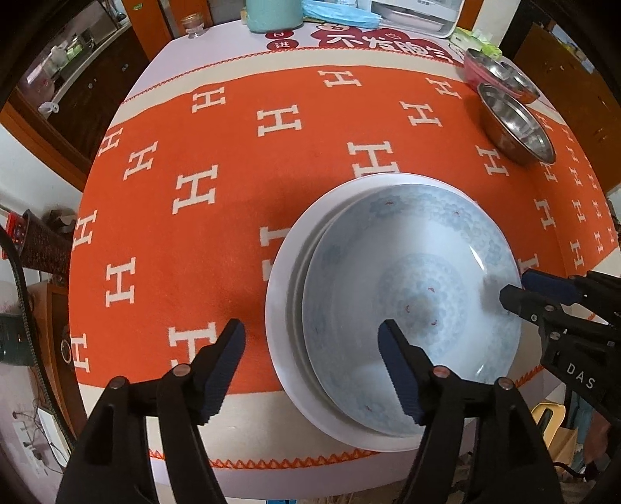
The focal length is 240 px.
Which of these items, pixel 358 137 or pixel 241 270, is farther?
pixel 358 137

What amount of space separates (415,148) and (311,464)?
0.314 m

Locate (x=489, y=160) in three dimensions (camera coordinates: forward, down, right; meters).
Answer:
(0.217, -0.129, 0.228)

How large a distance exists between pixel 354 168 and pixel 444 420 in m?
0.206

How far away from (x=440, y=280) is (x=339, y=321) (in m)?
0.086

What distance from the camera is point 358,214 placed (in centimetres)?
15.9

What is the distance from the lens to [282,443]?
148mm

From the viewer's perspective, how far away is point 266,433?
0.151 meters

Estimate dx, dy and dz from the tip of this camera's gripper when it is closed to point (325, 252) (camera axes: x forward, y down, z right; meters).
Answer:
(0.020, -0.041, 0.010)

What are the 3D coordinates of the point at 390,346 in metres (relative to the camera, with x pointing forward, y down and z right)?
(0.095, 0.036, 0.035)

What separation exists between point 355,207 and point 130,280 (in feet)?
0.688

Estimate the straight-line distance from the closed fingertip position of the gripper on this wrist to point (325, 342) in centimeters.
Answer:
2.2

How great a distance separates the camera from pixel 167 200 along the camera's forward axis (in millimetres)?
200

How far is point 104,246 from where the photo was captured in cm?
18.9

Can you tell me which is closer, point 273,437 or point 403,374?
point 403,374

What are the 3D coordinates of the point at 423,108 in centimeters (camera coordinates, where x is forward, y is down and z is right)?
(23.4, -19.8, 14.7)

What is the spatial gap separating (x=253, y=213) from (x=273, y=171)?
0.045 m

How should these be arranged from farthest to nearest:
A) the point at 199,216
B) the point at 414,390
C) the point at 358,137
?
1. the point at 358,137
2. the point at 199,216
3. the point at 414,390

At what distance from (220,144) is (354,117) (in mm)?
148

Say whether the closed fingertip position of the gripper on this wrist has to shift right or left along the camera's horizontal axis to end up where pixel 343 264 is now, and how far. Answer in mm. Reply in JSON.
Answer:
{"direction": "right", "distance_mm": 23}

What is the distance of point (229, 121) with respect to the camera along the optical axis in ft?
0.736

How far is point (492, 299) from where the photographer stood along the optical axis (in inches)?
6.13

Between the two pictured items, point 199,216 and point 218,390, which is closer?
point 218,390

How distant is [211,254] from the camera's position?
7.34 inches

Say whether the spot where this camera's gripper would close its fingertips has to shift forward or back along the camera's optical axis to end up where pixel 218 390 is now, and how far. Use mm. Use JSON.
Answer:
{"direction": "back", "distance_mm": 56}

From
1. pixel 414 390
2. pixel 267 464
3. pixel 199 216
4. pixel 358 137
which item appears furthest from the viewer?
pixel 358 137

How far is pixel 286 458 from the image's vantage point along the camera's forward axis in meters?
0.145
